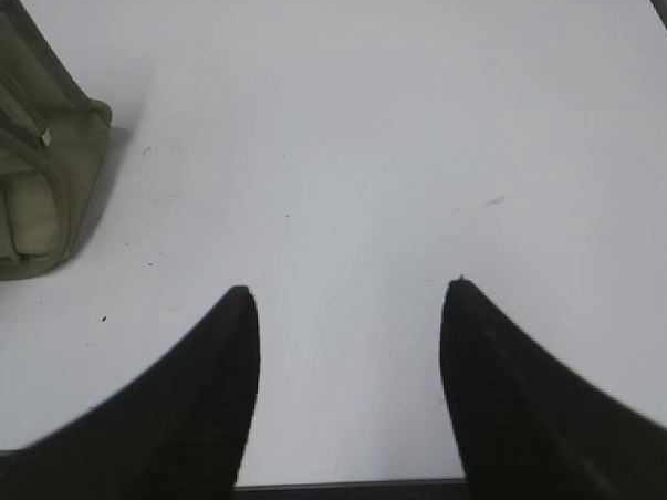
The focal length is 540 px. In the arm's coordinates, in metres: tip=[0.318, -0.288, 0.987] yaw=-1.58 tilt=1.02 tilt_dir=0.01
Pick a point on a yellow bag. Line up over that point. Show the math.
Yellow bag: pixel (44, 180)
Spot straight below the gripper: (354, 481)
Offset right in the image ≈ -0.216 m
Offset up in the image ≈ 0.194 m
Image right, in the arm's axes = (cos(yaw), sin(yaw)) = (cos(-1.58), sin(-1.58)) = (-0.009, -1.000)
Image up, in the arm's axes = (-sin(yaw), cos(yaw)) = (1.000, -0.009)
Move = offset right * image right + offset up * image up = -0.216 * (-0.009, -1.000) + 0.194 * (1.000, -0.009) = (0.196, 0.214) m
Goal = tip + move = (0.318, -0.288) + (0.196, 0.214) = (0.514, -0.074) m
Distance to move = sqrt(0.196^2 + 0.214^2) = 0.290 m
Already lined up (within 0.02 m)? 0.290 >= 0.02, so no
